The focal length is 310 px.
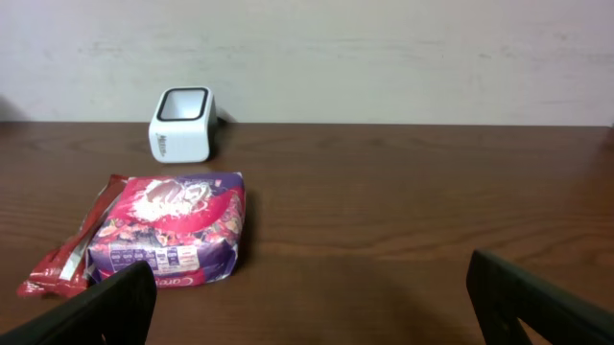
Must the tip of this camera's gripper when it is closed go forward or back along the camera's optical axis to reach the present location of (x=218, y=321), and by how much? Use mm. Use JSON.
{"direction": "forward", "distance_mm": 163}

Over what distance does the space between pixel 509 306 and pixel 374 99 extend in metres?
0.534

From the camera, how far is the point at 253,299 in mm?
276

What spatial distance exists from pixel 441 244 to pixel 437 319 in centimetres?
9.2

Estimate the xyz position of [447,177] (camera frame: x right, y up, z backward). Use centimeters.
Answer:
(20.3, -0.9, -43.9)

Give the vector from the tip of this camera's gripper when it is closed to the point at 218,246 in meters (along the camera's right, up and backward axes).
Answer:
(-0.073, -0.030, -0.170)

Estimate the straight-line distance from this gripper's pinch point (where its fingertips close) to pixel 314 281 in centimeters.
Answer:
20.8

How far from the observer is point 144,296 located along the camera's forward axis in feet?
0.288

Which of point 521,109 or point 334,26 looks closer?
point 334,26

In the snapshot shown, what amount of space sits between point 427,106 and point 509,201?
0.824 ft

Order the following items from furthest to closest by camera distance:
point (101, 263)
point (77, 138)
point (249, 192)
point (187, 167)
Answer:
point (77, 138) → point (187, 167) → point (249, 192) → point (101, 263)

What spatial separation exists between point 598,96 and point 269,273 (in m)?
0.665

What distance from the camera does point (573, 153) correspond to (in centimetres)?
49.3

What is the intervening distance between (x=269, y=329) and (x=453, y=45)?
52.0 centimetres

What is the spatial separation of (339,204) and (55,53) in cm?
58.4

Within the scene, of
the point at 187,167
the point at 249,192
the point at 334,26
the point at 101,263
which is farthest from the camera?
the point at 334,26

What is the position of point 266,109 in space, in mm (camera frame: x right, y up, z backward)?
(-73, 118, -597)

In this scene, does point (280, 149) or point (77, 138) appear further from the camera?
point (77, 138)

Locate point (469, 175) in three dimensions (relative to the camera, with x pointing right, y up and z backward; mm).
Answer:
(235, -7, -441)

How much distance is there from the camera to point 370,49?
1.746 feet

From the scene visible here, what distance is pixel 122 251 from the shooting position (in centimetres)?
25.7

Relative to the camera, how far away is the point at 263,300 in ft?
0.901

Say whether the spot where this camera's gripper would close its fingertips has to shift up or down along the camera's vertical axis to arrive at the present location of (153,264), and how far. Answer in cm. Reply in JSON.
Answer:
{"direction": "down", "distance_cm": 4.5}

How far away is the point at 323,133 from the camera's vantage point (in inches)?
22.26

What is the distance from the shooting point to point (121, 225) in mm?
275

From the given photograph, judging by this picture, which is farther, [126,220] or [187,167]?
[187,167]

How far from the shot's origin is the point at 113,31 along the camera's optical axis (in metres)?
0.535
